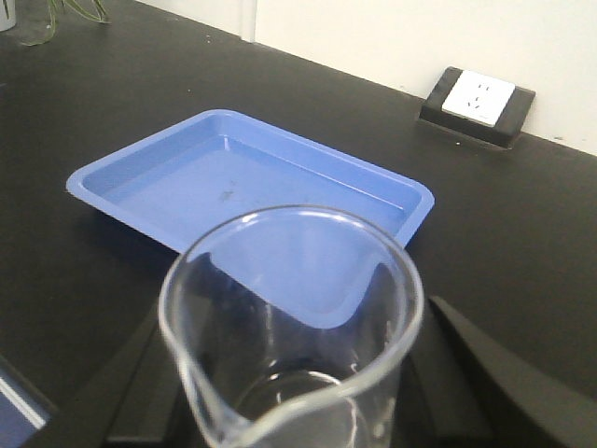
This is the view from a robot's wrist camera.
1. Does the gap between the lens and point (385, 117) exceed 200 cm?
no
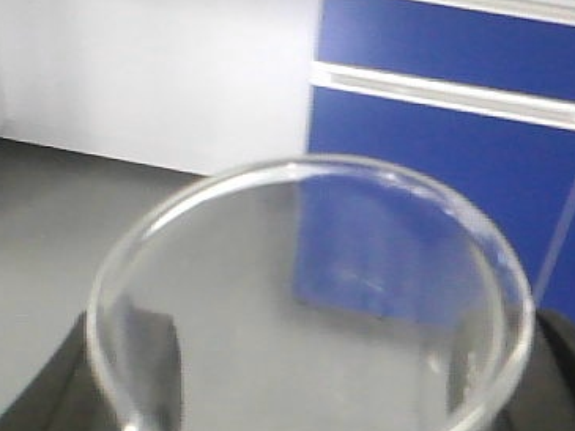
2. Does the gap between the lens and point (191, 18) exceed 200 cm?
no
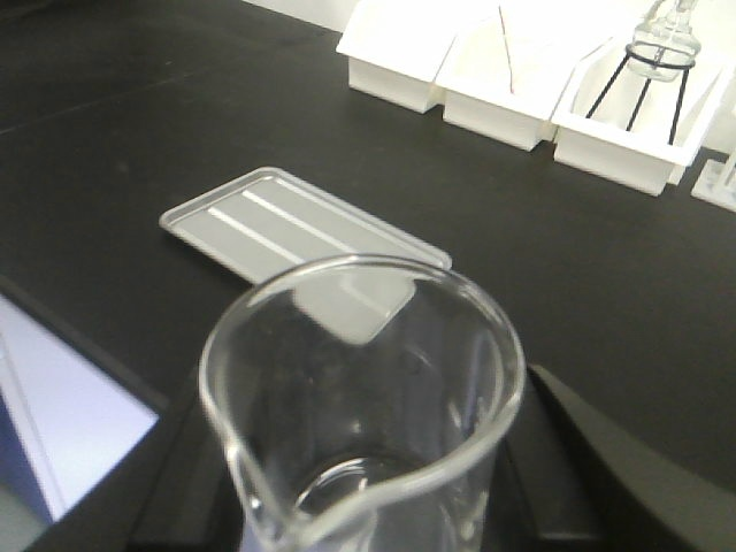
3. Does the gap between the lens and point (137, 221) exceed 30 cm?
yes
